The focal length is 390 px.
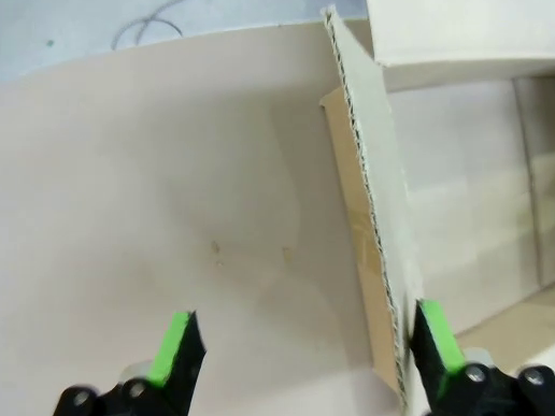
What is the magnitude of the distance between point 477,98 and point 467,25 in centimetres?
13.7

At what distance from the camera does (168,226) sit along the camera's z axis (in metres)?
0.296

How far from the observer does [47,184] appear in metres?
0.273

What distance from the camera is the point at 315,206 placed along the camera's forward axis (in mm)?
320

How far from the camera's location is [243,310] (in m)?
0.312

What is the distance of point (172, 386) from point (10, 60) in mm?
1404

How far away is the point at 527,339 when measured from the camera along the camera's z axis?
29.8 cm

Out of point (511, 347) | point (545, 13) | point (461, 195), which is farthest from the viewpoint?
point (461, 195)

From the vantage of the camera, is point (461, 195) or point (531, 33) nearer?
point (531, 33)

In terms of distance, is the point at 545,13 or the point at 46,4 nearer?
the point at 545,13

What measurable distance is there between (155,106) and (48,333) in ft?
0.686

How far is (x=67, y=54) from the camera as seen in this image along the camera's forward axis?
3.579 feet

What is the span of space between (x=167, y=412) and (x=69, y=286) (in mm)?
244

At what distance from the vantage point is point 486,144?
1.144 ft

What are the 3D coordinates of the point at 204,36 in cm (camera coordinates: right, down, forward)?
(-5.9, -13.9, 29.3)

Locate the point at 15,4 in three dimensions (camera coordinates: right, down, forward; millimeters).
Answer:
(-929, -713, 1028)

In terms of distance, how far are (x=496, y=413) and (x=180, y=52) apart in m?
0.306

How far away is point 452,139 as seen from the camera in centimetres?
33.9

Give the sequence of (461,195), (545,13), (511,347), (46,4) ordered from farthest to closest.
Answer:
1. (46,4)
2. (461,195)
3. (511,347)
4. (545,13)

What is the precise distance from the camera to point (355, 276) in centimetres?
33.1

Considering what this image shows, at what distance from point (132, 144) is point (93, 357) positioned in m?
0.180

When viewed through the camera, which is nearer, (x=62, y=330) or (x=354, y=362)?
(x=62, y=330)

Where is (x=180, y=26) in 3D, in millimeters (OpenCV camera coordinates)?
(-321, -597, 1167)
